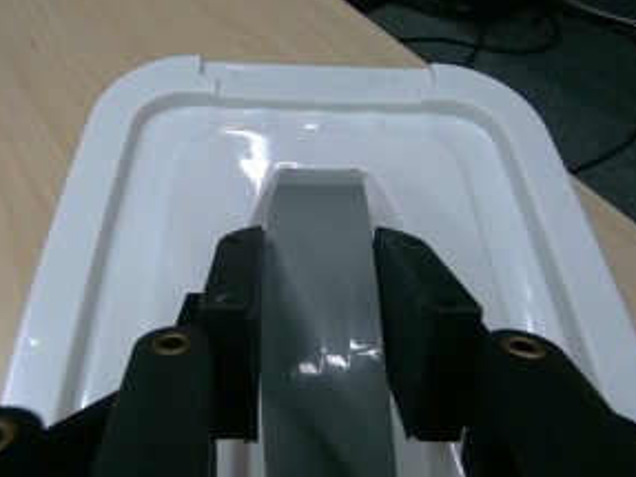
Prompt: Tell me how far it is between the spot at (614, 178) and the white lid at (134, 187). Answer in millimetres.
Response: Around 1464 mm.

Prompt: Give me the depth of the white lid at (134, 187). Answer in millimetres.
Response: 158 mm, roughly.

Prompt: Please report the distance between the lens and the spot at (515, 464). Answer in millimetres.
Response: Roughly 55 mm from the viewpoint.

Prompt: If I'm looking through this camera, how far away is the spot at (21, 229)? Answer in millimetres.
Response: It's 283 mm away.

